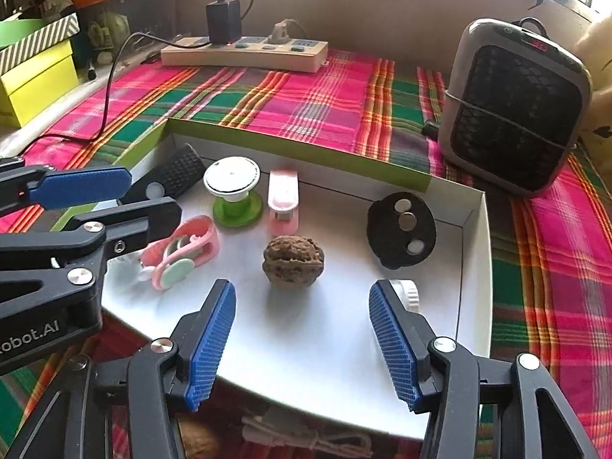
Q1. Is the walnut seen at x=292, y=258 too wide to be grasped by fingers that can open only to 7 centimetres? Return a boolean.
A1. False

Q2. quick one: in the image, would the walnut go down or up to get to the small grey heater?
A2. up

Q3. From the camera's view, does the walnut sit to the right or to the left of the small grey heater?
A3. left

